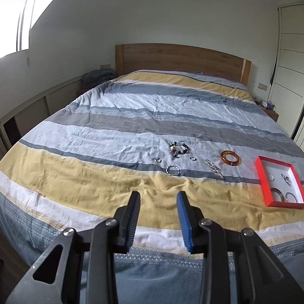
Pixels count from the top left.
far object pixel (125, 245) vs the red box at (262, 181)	red box at (262, 181)
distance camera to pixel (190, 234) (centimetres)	6.8
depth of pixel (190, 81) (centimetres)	137.4
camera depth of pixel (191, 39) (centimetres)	139.2
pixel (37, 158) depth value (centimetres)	41.7
